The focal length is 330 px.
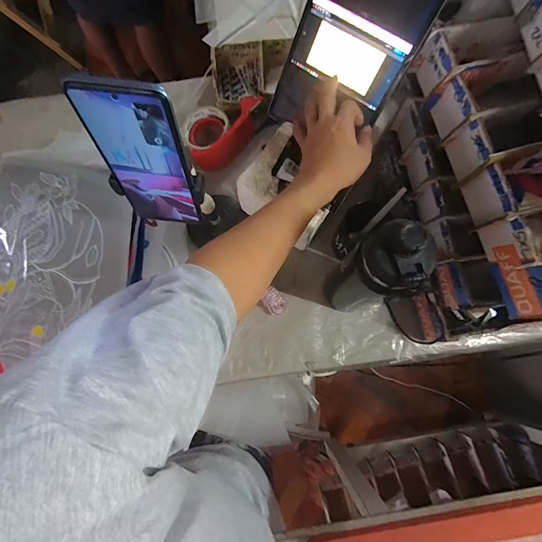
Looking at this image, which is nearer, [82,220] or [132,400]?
[132,400]

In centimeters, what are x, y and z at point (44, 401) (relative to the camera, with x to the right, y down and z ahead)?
(-10.5, 6.0, 15.2)

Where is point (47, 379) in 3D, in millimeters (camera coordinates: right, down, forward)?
(-110, 54, 162)

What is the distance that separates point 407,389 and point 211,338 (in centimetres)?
115.4

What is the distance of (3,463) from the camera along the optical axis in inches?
5.01

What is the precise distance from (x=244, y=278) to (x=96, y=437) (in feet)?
0.710

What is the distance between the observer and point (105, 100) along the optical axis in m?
0.233

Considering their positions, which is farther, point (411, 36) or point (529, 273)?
point (411, 36)

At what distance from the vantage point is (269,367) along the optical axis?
1.776ft

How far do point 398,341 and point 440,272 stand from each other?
5.77 inches

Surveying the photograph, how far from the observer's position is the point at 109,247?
489mm

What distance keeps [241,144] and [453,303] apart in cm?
45.0

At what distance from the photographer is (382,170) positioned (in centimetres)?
59.9

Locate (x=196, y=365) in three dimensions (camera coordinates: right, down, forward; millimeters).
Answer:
(-58, 73, 255)

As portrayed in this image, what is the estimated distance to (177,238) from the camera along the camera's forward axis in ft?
1.938

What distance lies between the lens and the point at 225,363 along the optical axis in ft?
1.797

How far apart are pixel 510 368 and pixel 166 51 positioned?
1.744 meters

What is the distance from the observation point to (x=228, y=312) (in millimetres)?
316

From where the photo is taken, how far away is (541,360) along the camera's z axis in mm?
1067

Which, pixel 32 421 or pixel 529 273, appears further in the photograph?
pixel 529 273

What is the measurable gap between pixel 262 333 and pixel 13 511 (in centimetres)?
45.2

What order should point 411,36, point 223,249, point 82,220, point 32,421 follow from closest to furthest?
point 32,421
point 223,249
point 411,36
point 82,220

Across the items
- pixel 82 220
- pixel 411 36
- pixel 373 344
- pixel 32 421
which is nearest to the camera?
pixel 32 421
